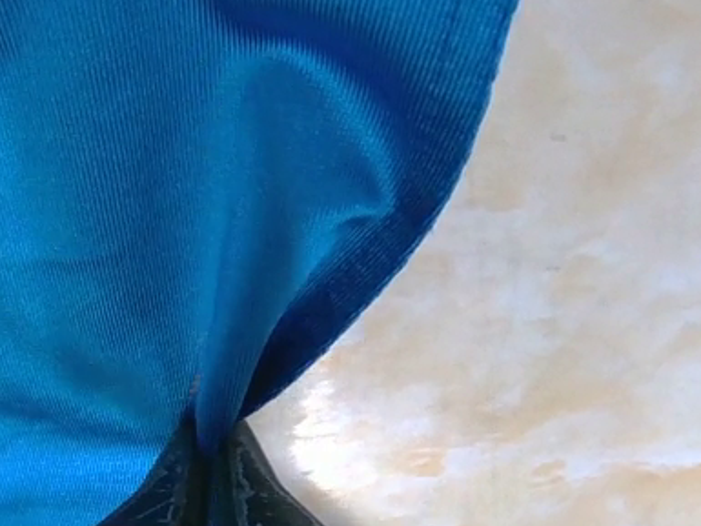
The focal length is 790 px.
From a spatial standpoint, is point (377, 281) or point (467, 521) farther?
point (467, 521)

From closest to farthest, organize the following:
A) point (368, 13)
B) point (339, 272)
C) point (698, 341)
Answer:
1. point (368, 13)
2. point (339, 272)
3. point (698, 341)

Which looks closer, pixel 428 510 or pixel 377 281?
pixel 377 281

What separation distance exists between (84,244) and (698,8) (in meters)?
0.09

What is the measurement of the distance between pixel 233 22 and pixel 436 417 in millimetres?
86

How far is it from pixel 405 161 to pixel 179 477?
0.184 ft

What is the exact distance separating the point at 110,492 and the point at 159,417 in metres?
0.02

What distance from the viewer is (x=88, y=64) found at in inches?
4.08

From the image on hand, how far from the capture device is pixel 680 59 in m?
0.12

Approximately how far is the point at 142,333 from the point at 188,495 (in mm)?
38

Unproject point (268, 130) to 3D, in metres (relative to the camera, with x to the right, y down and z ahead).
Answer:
(-0.012, -0.019, 0.114)

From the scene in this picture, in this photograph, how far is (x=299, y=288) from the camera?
127 mm

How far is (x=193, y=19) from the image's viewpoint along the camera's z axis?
0.10 meters

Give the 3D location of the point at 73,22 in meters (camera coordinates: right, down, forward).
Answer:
(-0.036, -0.031, 0.100)

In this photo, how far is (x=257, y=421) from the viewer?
146 mm

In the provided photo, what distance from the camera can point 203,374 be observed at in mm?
134

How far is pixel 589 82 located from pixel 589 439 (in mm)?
80

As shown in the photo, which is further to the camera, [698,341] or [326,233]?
[698,341]

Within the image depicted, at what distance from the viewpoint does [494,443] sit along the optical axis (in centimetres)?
16.4

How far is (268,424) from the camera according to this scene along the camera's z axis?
0.15m

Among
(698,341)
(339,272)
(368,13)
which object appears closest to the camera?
(368,13)

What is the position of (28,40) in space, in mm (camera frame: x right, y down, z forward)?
(-42, -29, 100)

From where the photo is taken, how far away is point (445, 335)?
14.4 cm
